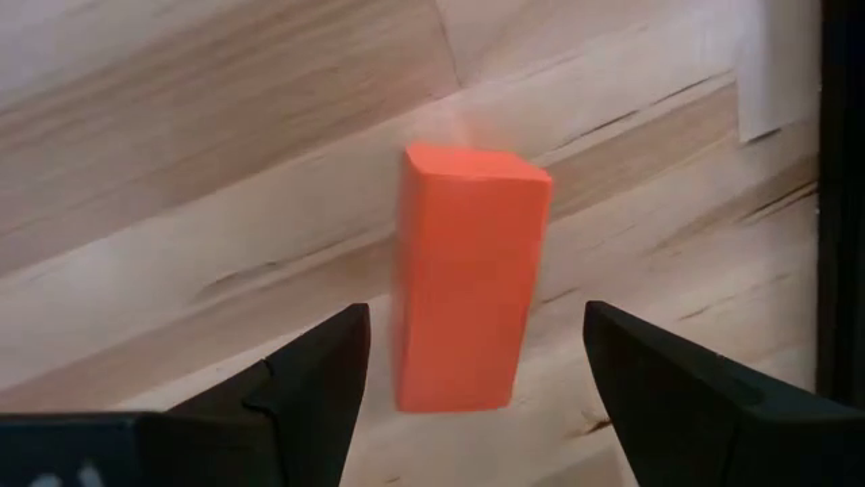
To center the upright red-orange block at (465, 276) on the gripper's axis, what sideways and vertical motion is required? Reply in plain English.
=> Needs 0.5 cm left and 1.4 cm up to point at the upright red-orange block at (465, 276).
